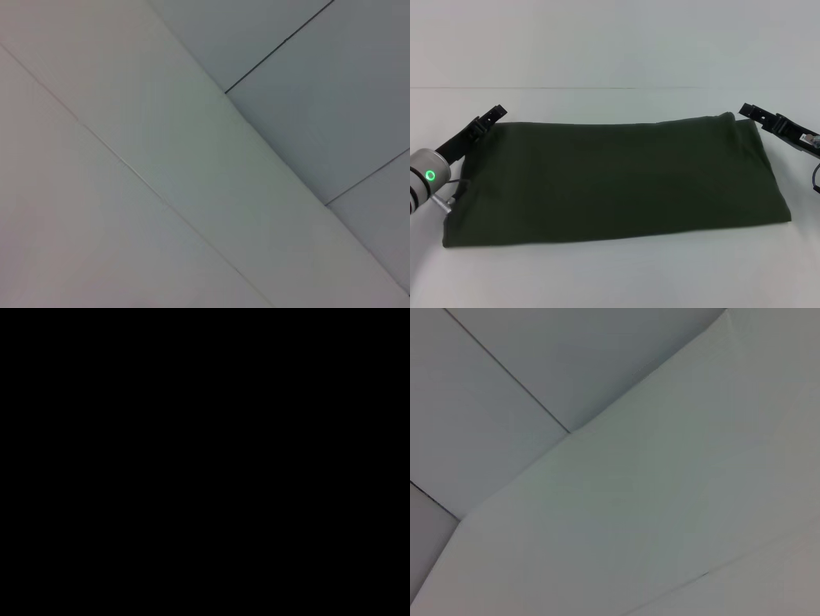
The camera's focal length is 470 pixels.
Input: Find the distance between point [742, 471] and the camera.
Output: Looks like 442 mm.
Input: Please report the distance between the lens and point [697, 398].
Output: The camera is 648 mm from point [697, 398].
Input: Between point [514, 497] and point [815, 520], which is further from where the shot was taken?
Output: Point [514, 497], it's more distant.
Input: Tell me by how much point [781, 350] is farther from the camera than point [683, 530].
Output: 125 mm.
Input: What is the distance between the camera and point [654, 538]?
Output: Close to 471 mm.
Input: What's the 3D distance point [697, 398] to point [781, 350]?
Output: That's roughly 123 mm.
